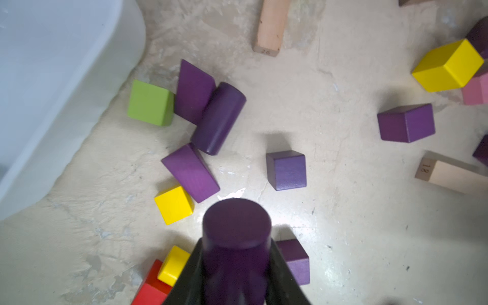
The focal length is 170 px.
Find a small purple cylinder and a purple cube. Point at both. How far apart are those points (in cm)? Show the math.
Small purple cylinder: pixel (236, 239), depth ≈ 6.3 cm
Purple cube: pixel (407, 122), depth ≈ 16.2 cm
Gap in the image plane ≈ 17.2 cm
Depth gap = 16.2 - 6.3 = 9.9 cm
Straight-line distance = √(gap in the image plane² + depth gap²) = √(17.2² + 9.9²) = 19.8 cm
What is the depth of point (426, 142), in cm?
19.9
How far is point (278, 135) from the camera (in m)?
0.185
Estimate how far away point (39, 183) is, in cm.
14.1
